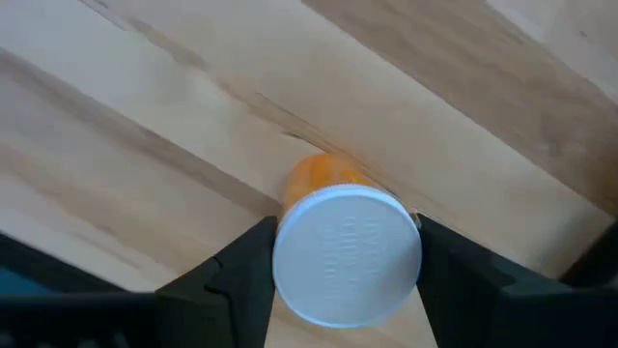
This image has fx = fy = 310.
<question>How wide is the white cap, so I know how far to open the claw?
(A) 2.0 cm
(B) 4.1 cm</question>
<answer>B</answer>
